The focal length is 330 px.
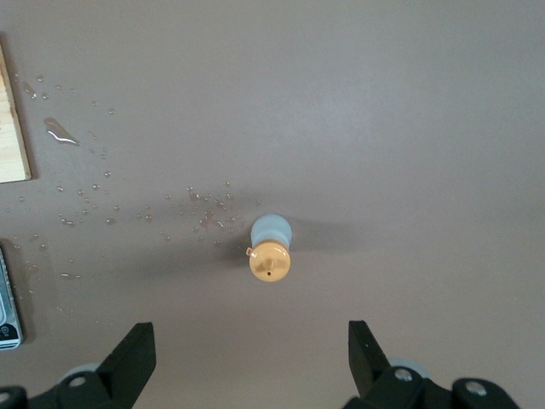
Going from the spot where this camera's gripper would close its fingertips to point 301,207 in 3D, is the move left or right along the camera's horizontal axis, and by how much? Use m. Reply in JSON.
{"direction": "right", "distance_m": 0.057}

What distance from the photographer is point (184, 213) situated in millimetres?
578

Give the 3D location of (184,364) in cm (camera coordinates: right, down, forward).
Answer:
(-17.2, 30.2, 62.4)

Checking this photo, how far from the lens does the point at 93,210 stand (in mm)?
577

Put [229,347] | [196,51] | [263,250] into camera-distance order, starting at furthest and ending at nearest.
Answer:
[229,347]
[196,51]
[263,250]

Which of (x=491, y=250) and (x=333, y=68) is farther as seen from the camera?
(x=491, y=250)

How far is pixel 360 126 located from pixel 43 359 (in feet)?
2.383

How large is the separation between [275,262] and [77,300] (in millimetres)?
422

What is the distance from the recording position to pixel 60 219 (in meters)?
0.580

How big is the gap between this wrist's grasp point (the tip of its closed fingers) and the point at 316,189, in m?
0.426

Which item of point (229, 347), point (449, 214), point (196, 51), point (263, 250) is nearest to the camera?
point (263, 250)

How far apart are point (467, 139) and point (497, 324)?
1.148 ft

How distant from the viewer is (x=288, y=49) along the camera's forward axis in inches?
21.07

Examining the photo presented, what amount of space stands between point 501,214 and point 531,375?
324 millimetres

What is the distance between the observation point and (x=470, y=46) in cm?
53.3

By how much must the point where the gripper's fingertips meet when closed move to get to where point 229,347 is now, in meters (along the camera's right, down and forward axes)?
(-0.074, 0.206, 0.454)

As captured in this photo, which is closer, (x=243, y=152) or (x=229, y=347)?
(x=243, y=152)

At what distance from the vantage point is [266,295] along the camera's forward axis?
0.602 m

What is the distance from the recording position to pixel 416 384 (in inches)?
3.92

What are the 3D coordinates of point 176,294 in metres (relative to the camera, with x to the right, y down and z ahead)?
(-0.179, 0.162, 0.602)

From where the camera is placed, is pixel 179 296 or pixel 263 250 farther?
pixel 179 296

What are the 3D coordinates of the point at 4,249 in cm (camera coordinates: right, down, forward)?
(-48.5, 7.8, 58.7)

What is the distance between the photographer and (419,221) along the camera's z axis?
1.902 feet

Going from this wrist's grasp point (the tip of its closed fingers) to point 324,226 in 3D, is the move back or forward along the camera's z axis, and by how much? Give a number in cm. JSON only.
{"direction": "forward", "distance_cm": 41.9}

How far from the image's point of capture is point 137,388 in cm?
13.0

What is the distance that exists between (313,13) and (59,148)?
483mm

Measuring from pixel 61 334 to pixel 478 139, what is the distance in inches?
32.69
